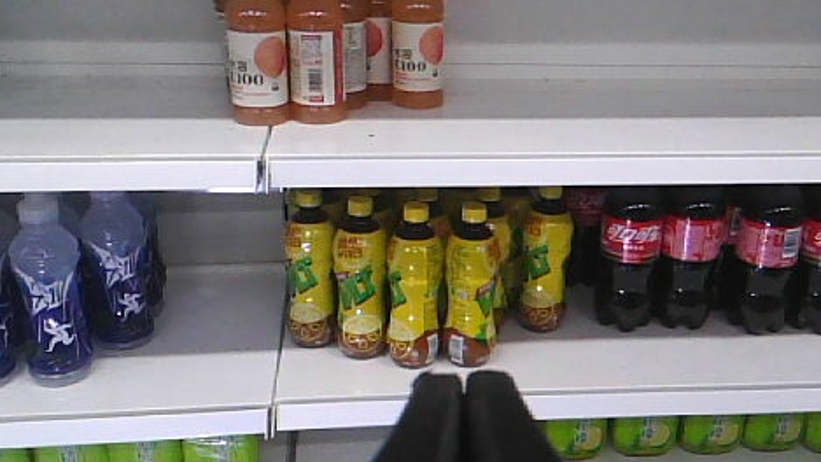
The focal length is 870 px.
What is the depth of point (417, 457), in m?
0.092
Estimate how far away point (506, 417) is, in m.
0.101
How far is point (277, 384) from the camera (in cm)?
103.0
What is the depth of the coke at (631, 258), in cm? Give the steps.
Physical size ≈ 6.8 cm
Edges: (603, 256), (656, 261)
Apparent size = √((656 − 603)² + (261 − 256)²) = 53 px
Depth = focal length × physical size ÷ apparent size = 870 × 6.8 ÷ 53 = 111.6 cm
